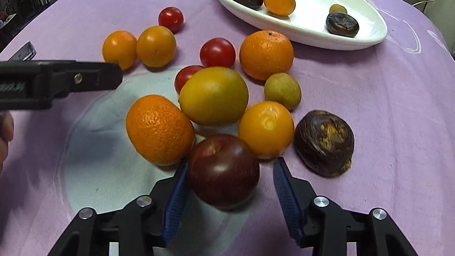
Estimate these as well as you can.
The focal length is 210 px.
Operator: Moving from the dark wrinkled fruit seen at <324, 139> to the dark red apple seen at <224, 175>, does the horizontal pixel coordinate increase?
Options: yes | no
Robot: no
Operator: If you index the photo as a matrix with rows counted from the top, does the dark red apple sit in an earlier row than the yellow fruit seen at <214, 97>?
Options: no | yes
Robot: no
Operator: In a mirror-image copy of this photo, is the dark red apple to the right or left of the dark wrinkled fruit seen at <324, 139>?
Options: right | left
Robot: right
